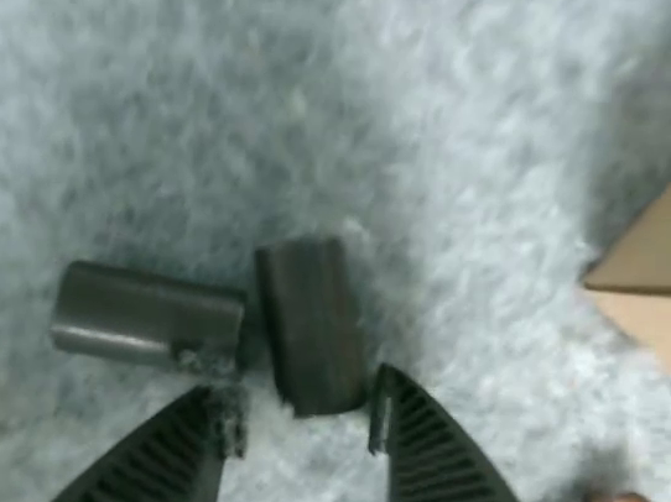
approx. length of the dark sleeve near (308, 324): 34 millimetres
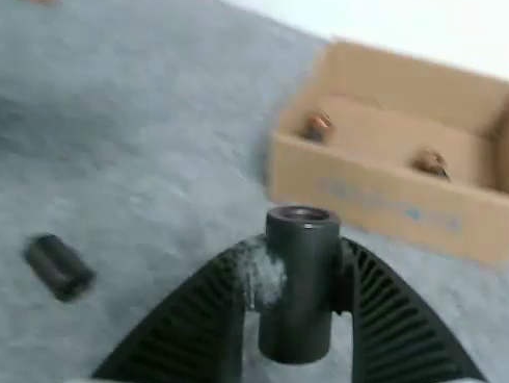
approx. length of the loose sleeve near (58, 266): 37 millimetres
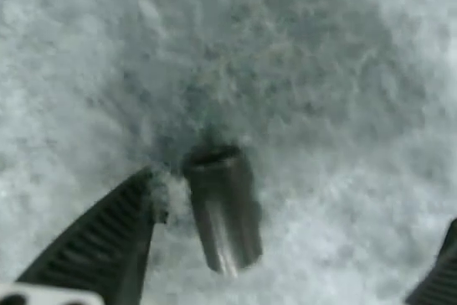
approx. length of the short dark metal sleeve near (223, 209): 41 millimetres
